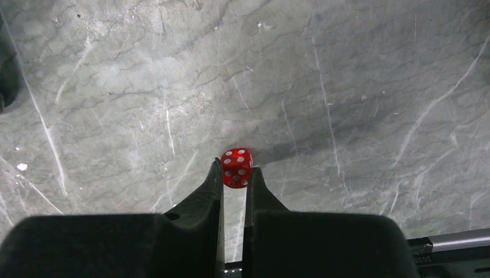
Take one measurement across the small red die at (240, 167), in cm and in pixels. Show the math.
Real size ≈ 1.7 cm
Edges: (223, 170), (252, 166)
Size in the image = sqrt((252 - 223)^2 + (170 - 166)^2) = 29 px
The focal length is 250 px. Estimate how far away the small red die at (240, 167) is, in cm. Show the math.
Depth = focal length * real size / size in the image = 250 * 1.7 / 29 = 14.7 cm
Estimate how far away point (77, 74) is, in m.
0.132
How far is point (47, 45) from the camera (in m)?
0.125
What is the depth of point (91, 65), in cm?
12.9
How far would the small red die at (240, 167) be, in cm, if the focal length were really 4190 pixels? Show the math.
Depth = focal length * real size / size in the image = 4190 * 1.7 / 29 = 245.6 cm
